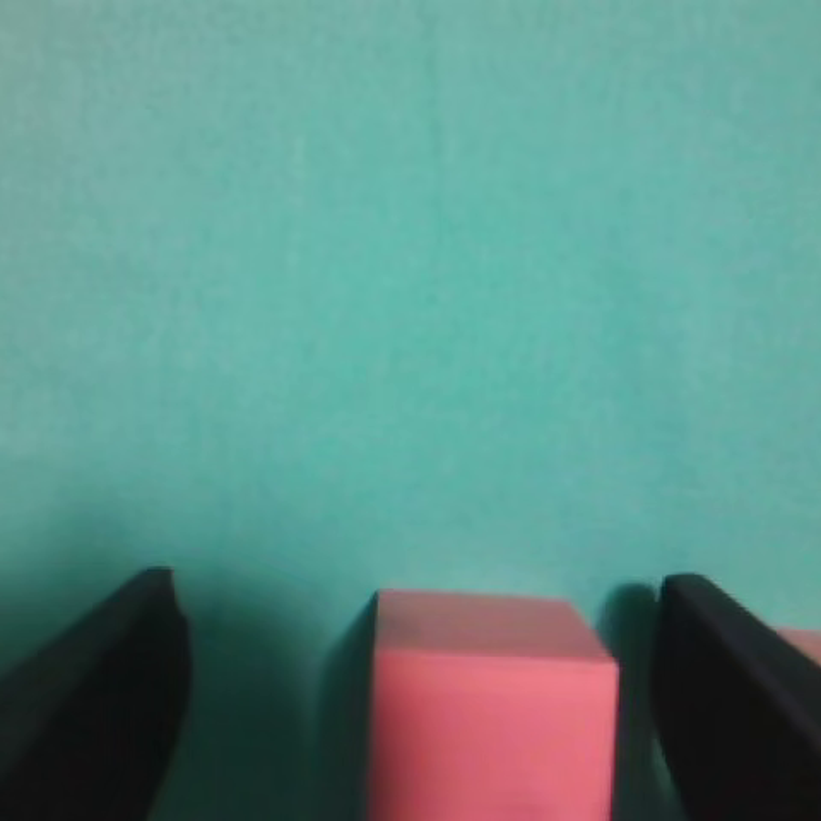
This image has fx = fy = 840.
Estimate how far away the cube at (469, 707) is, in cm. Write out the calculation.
True size ≈ 2.9 cm
Edge pixels: (371, 704), (614, 712)
Apparent size = √((614 − 371)² + (712 − 704)²) = 243 px
Depth = focal length × true size / apparent size = 840 × 2.9 / 243 = 10.0 cm
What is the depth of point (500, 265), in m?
0.13
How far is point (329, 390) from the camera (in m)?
0.13
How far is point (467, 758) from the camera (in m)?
0.10
